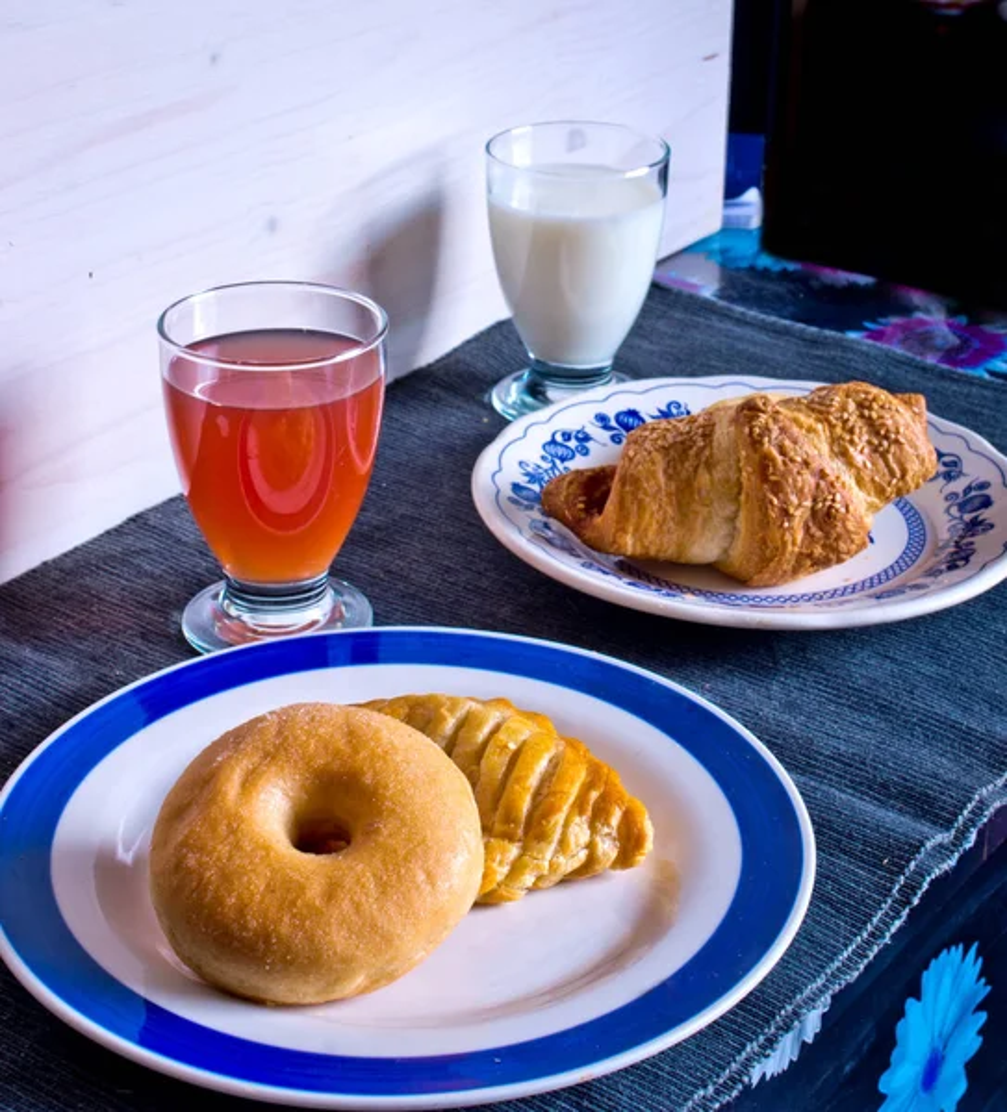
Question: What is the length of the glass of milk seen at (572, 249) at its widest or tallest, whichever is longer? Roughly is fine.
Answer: ~12 centimeters

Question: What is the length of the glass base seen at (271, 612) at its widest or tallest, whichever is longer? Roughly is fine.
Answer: ~7 centimeters

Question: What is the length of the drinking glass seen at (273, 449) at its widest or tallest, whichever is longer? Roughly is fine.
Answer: ~12 centimeters

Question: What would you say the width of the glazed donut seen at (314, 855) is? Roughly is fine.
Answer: ~9 centimeters

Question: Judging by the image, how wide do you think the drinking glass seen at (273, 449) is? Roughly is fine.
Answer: ~7 centimeters

